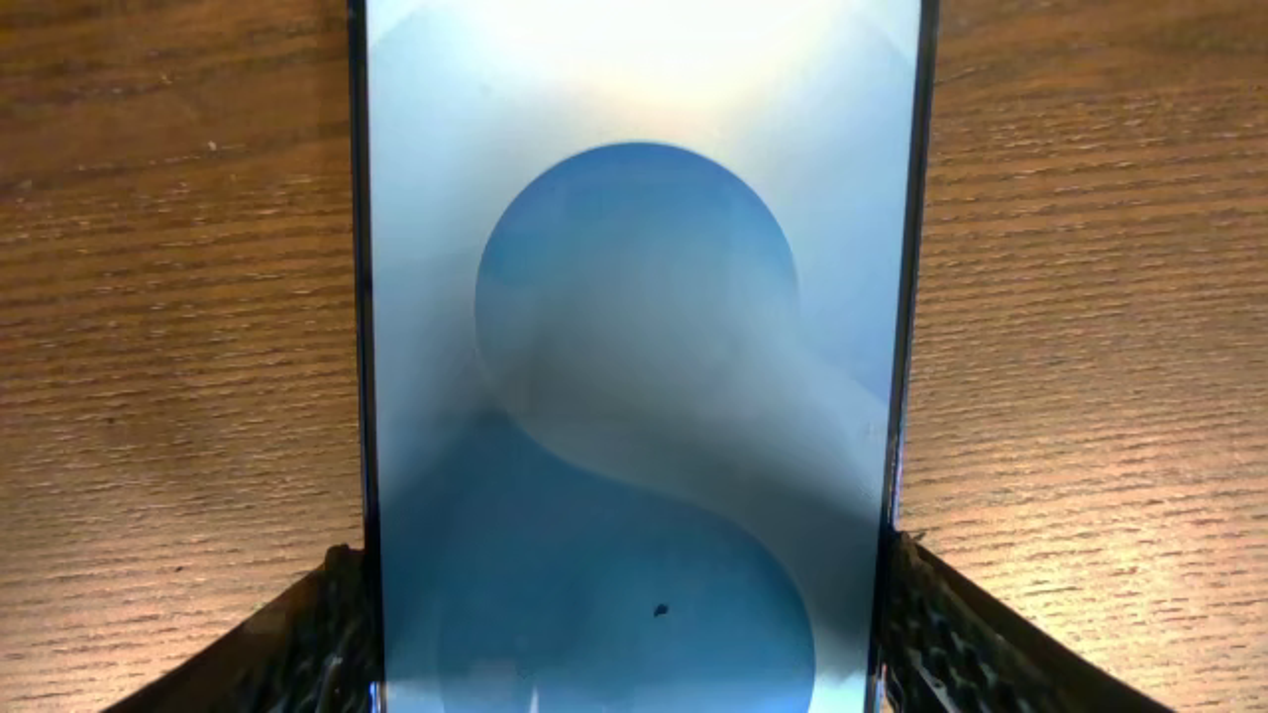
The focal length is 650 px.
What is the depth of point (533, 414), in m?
0.09
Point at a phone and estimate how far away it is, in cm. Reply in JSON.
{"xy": [640, 159], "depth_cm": 8.2}
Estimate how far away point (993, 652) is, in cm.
6.7
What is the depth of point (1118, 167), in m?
0.10
